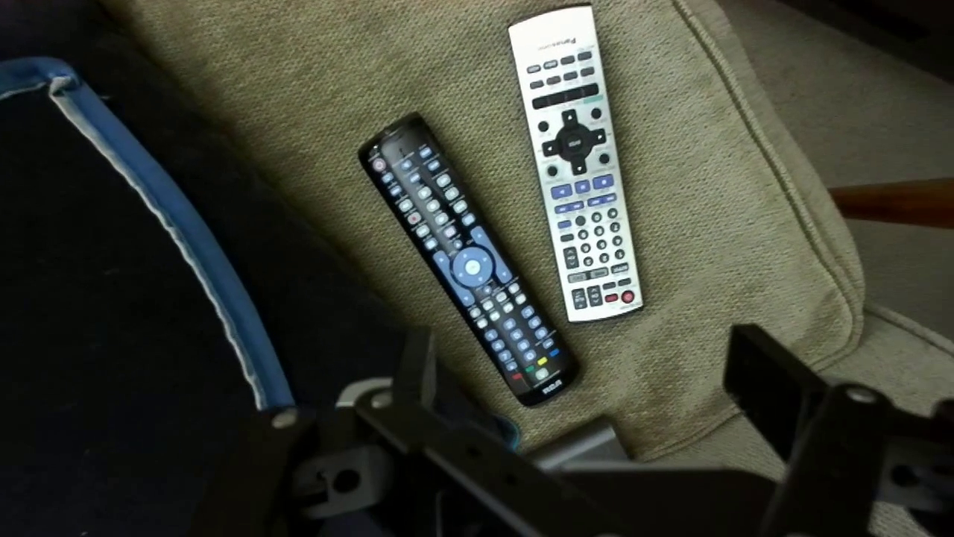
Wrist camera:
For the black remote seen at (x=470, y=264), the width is 4.5 cm.
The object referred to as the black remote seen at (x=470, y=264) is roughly 20.3 cm long.
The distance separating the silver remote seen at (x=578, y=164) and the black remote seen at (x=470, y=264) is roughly 9.1 cm.
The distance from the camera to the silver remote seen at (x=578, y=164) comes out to 33.6 cm.
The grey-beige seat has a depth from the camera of 35.9 cm.
